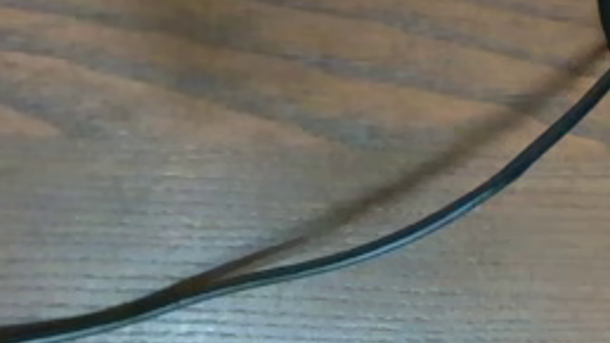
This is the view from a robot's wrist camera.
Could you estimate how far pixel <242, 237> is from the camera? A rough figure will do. About 23 cm
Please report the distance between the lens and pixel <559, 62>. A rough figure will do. About 23 cm
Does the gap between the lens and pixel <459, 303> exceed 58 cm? No
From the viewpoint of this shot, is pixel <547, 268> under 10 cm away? No
